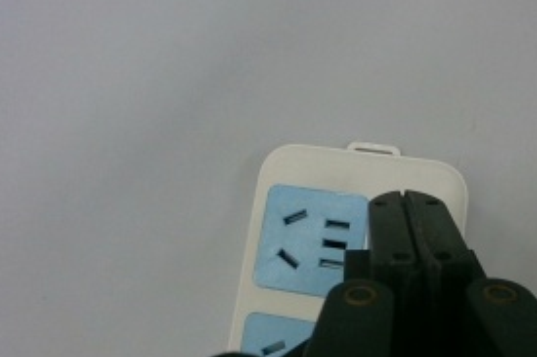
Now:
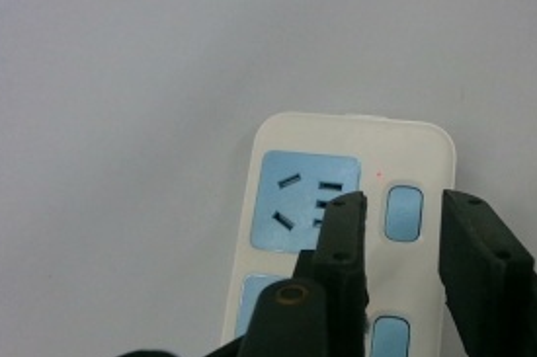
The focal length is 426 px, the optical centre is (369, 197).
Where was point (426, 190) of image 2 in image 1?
hidden
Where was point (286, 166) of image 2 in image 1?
[291, 202]
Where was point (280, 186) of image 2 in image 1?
[285, 222]
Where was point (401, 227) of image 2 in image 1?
hidden
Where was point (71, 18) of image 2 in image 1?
[69, 27]
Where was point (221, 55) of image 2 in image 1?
[226, 73]
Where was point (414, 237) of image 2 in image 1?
hidden
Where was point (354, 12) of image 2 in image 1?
[364, 33]
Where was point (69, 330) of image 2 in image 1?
[64, 354]
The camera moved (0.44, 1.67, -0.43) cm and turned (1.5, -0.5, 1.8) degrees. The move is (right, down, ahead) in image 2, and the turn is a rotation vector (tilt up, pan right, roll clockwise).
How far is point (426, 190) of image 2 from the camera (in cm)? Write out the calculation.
Same point in image 1: hidden, so can't triangulate
Depth ≈ 14.1 cm
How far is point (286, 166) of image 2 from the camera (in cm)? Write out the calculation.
Same point in image 1: (291, 202)
Lens distortion: small
With the camera's turn undone = (291, 202) rotated by (-1.5, 0.5, -1.8) degrees = (295, 216)
Disparity in y = 216 - 166 = 50 px
Pixels from centre = 216 - 197 = 19 px
Depth = (focal length × move down - pixels from centre × move ahead) / disparity = (426 × 1.67 - 19 × (-0.43)) / 50 = (711.42 - (-8.17)) / 50 = 719.59 / 50 = 14.4 cm
